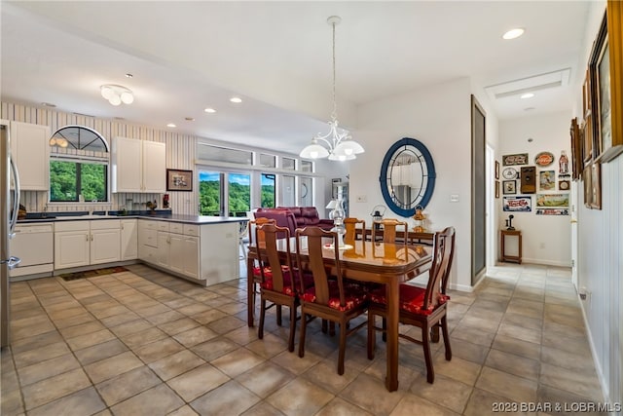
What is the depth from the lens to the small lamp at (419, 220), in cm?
406.6
